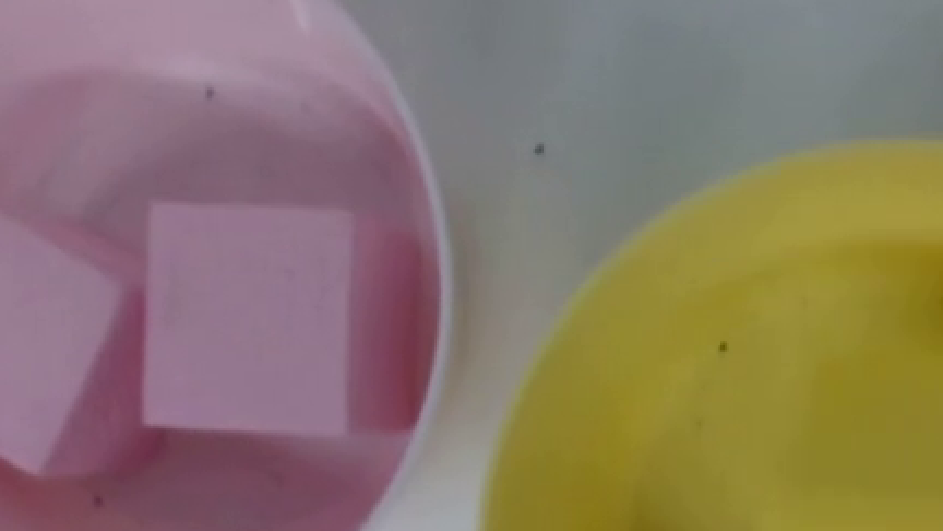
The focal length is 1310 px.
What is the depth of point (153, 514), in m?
0.26
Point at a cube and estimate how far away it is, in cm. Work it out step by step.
Location: (280, 304)
Edge pixels: (146, 315), (414, 324)
Apparent span = √((414 - 146)² + (324 - 315)²) = 268 px
Real span ≈ 4.7 cm
Distance from the camera = focal length · real span / apparent span = 1310 · 4.7 / 268 = 23.0 cm
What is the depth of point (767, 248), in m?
0.22
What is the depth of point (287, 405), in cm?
22.8
